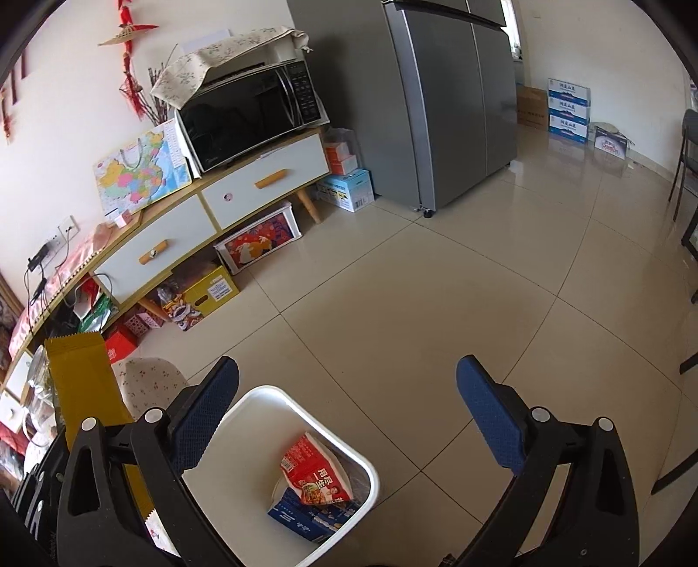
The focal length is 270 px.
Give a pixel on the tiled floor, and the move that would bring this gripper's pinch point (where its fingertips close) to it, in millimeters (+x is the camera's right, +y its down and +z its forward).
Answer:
(436,283), offset (255, -41, 631)

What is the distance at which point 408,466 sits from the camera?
44.0 centimetres

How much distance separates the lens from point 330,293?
83.1 cm

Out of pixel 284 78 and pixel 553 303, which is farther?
pixel 284 78

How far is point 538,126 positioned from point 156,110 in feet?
9.302

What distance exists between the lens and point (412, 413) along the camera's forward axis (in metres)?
0.520

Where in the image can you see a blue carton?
(305, 517)

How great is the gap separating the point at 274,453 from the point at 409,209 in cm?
98.0

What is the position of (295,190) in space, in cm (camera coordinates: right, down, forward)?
(-20.6, -35.8, 96.9)

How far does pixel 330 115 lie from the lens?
1.023 meters

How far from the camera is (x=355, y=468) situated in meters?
0.426

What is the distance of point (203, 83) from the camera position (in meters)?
0.536

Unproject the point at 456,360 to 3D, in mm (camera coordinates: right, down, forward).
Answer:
(251, 177, 581)

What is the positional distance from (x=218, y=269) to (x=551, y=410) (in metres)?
1.039

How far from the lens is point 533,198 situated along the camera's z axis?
948mm

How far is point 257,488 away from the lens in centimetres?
37.8

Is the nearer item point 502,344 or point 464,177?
point 502,344

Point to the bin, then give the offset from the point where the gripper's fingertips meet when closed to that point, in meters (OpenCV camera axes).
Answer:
(305,414), offset (-0.055, 0.123, 0.172)

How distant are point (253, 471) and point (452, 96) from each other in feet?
3.827

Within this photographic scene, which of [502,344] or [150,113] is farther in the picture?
[150,113]

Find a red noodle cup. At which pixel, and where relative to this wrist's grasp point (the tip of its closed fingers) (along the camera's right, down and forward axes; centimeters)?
(313,473), offset (-6.4, 30.0, 26.2)
